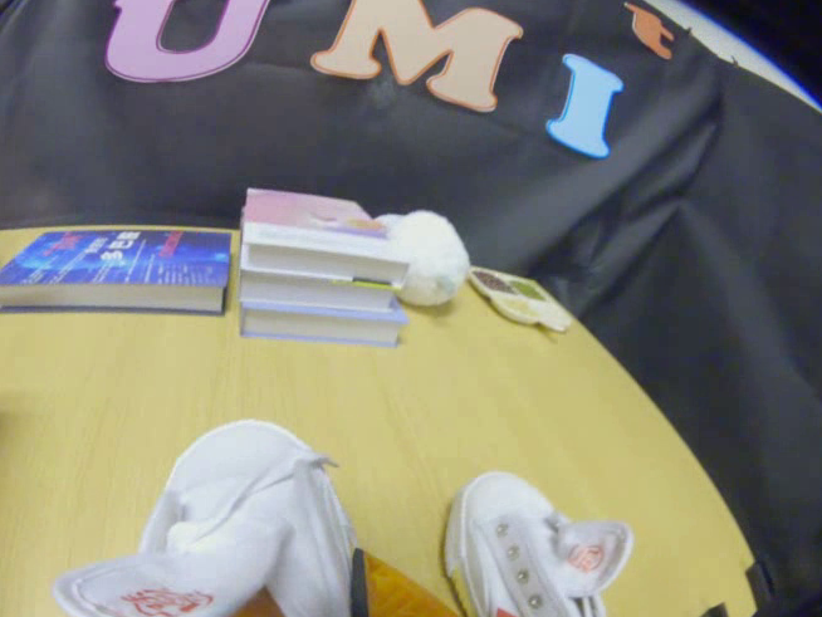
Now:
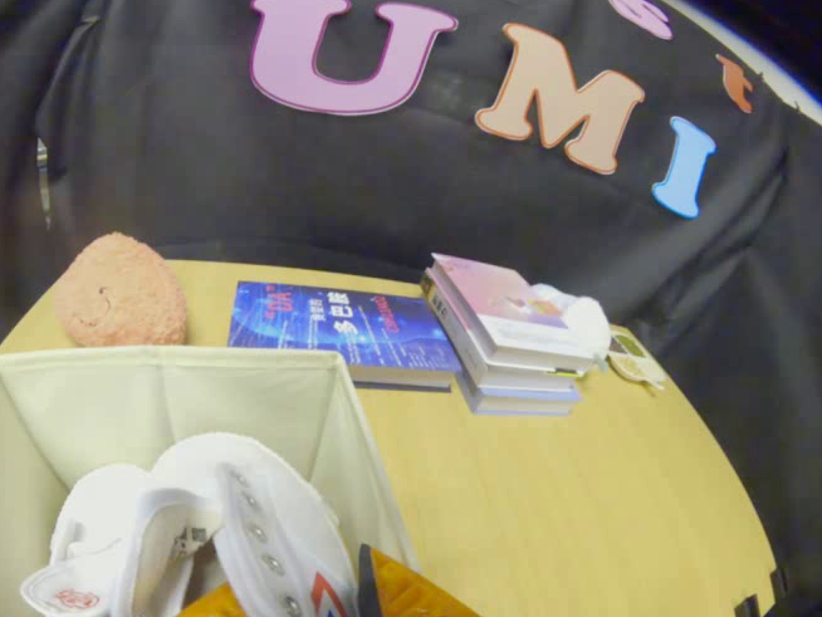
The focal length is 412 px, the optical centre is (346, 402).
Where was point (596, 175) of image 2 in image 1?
[472, 112]
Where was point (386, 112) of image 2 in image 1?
[224, 71]
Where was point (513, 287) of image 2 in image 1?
[333, 209]
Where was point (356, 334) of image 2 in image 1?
[118, 260]
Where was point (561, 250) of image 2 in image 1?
[437, 192]
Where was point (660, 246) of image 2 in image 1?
[564, 188]
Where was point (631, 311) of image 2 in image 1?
[535, 259]
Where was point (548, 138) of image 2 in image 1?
[403, 75]
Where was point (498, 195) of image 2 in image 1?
[351, 137]
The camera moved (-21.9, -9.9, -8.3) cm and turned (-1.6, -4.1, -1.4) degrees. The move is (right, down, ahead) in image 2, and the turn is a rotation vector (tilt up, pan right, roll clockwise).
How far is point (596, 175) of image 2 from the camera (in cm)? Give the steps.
Match in image 1: (472, 112)
Lens distortion: too large to triangulate
Estimated depth: about 59.2 cm
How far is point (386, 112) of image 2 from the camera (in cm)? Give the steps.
Match in image 1: (224, 71)
Lens distortion: too large to triangulate
Estimated depth: about 51.1 cm
